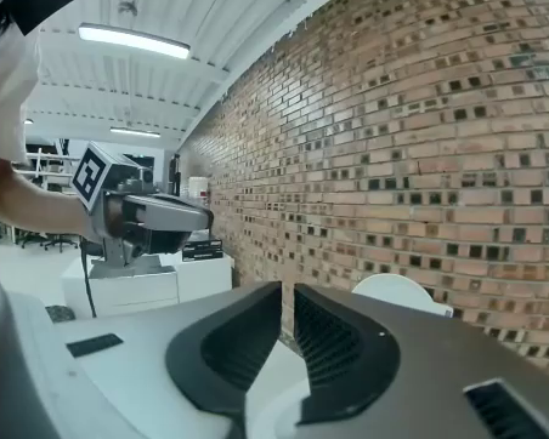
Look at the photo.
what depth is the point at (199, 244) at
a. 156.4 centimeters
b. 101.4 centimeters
a
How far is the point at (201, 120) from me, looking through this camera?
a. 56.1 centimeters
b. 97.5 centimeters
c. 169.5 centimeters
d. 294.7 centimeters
d
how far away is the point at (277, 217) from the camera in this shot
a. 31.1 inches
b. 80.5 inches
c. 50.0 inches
c
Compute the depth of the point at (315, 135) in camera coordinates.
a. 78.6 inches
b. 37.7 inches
b
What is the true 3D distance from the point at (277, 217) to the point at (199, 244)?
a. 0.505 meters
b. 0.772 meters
b
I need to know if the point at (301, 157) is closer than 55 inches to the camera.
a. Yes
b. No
a
